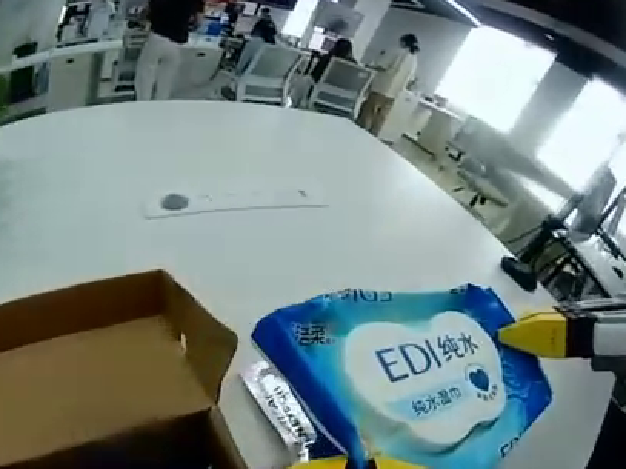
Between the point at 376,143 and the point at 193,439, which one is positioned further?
the point at 376,143

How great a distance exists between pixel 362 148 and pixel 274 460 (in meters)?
0.82

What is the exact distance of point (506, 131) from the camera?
378.7 cm

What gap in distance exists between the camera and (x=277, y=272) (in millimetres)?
372

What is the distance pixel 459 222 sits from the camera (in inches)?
27.48

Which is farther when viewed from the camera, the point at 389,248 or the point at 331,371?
the point at 389,248

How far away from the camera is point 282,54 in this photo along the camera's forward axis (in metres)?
2.27

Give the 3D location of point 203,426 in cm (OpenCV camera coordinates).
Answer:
(-6.2, 9.6, 14.3)

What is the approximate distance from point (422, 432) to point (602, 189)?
956 millimetres

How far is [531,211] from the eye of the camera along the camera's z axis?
1741 millimetres

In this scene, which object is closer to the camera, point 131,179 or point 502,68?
point 131,179

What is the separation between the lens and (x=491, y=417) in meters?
0.13

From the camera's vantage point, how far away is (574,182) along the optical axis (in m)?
3.10

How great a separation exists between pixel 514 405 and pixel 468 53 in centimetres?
546.6

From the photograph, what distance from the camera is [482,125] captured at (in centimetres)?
375.1

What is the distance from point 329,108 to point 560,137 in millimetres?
2978

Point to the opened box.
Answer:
[40, 399]

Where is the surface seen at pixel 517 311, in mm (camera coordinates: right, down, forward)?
(360, 123, 479)
